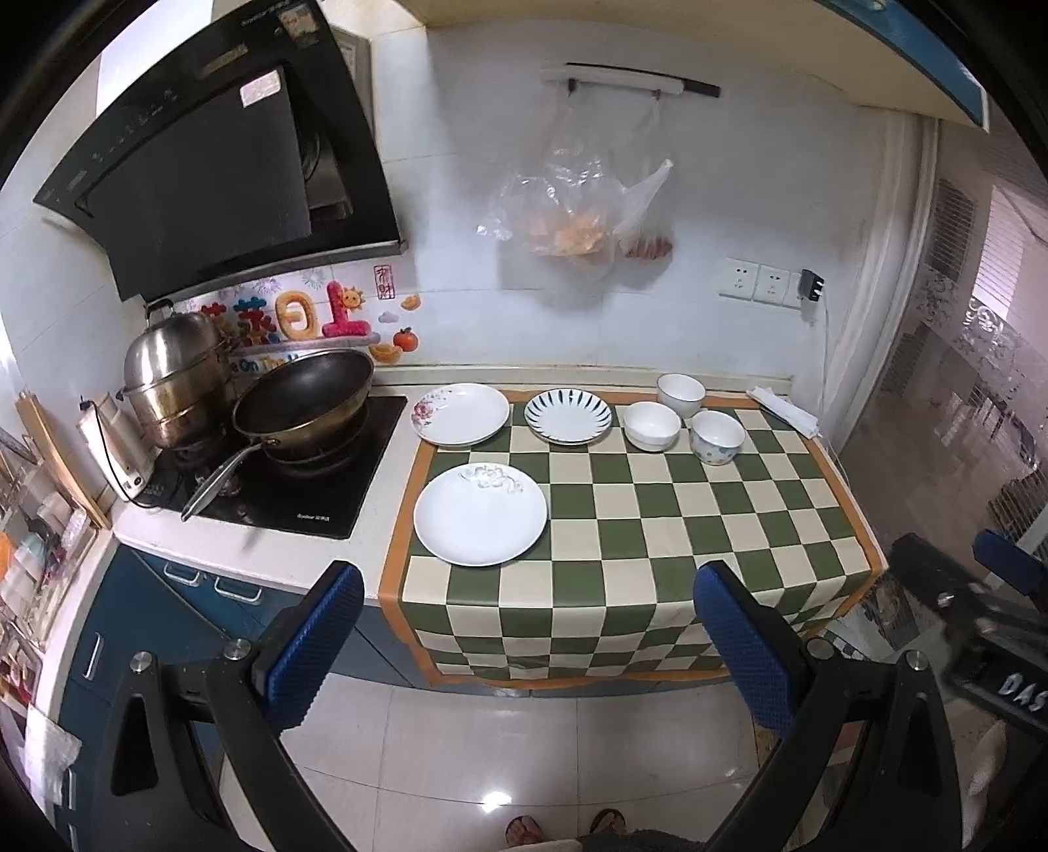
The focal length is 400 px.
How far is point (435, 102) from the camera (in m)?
0.527
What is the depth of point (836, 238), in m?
0.629
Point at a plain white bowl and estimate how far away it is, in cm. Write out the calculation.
Pixel: (651, 426)
Opposite edges: (620, 424), (681, 429)
Size in pixels = √((681 - 620)² + (429 - 424)²) = 61 px
Actual size ≈ 12.1 cm
Distance = focal length × actual size / size in pixels = 400 × 12.1 / 61 = 79.3 cm
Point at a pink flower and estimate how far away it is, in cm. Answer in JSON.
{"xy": [422, 414], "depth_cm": 84.9}
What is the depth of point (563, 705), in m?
1.036
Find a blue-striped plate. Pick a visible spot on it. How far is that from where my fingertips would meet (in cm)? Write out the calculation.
Where the fingertips would meet: at (525, 548), depth ≈ 13.1 cm
Blue-striped plate: at (570, 416), depth ≈ 85.2 cm
Ahead = object depth - fingertip depth = 85.2 - 13.1 = 72.1 cm
Right of the fingertips ≈ 9.6 cm
Down from the fingertips ≈ -9.2 cm
Distance = √(ahead² + right² + down²) = √(72.1² + 9.6² + (-9.2)²) = 73.3 cm
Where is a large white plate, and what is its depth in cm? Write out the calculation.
Pixel: (481, 514)
Opposite edges: (413, 514), (548, 514)
Size in pixels = 548 - 413 = 135 px
Actual size ≈ 21.6 cm
Distance = focal length × actual size / size in pixels = 400 × 21.6 / 135 = 64.0 cm
